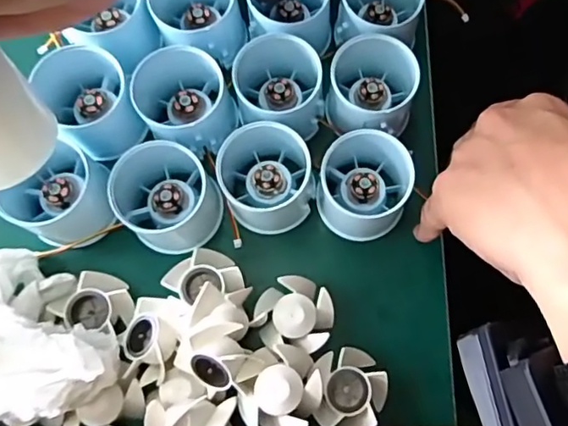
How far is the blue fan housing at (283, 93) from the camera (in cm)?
34.6
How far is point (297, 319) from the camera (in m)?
0.315
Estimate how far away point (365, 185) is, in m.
0.308
